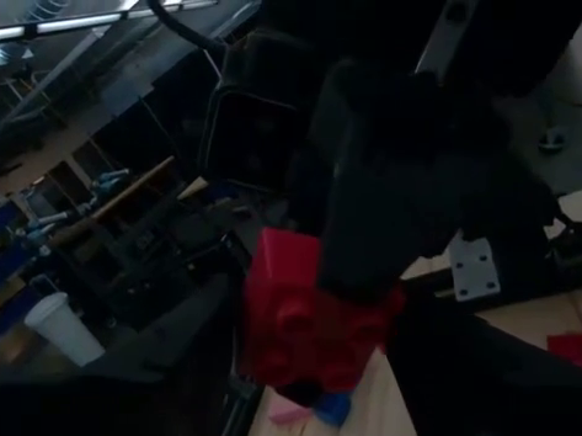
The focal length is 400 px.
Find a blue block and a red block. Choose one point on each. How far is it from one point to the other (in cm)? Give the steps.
Blue block: pixel (332, 407), depth ≈ 44.7 cm
Red block: pixel (314, 334), depth ≈ 9.1 cm
Offset across the image ≈ 18.7 cm
Depth offset = 44.7 − 9.1 = 35.6 cm
Distance = √(offset across the image² + depth offset²) = √(18.7² + 35.6²) = 40.2 cm
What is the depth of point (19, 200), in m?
3.97
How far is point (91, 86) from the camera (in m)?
4.46
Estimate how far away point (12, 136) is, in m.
4.53
